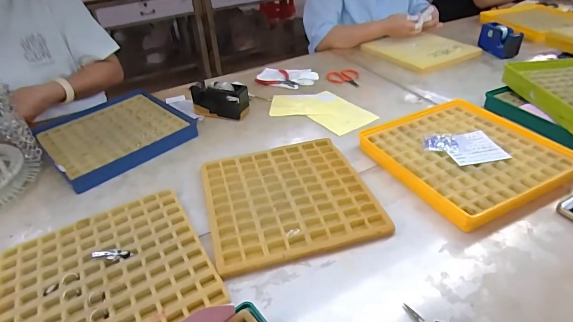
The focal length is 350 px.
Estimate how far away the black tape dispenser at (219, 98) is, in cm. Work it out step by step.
Endpoints: (192, 99), (249, 102)
Actual span ≈ 13.7 cm
Span in the image = √((249 - 192)² + (102 - 99)²) = 57 px
Depth = focal length · actual span / span in the image = 350 · 13.7 / 57 = 84.1 cm
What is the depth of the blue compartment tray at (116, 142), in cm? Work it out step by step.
Endpoints: (55, 166), (177, 109)
Actual span ≈ 30.4 cm
Span in the image = √((177 - 55)² + (166 - 109)²) = 135 px
Depth = focal length · actual span / span in the image = 350 · 30.4 / 135 = 78.8 cm
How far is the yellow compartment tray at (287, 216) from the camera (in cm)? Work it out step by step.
Endpoints: (214, 264), (390, 217)
Actual span ≈ 30.8 cm
Span in the image = √((390 - 214)² + (264 - 217)²) = 182 px
Depth = focal length · actual span / span in the image = 350 · 30.8 / 182 = 59.2 cm
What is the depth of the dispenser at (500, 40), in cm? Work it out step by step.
Endpoints: (479, 34), (520, 48)
Actual span ≈ 13.2 cm
Span in the image = √((520 - 479)² + (48 - 34)²) = 43 px
Depth = focal length · actual span / span in the image = 350 · 13.2 / 43 = 107.4 cm
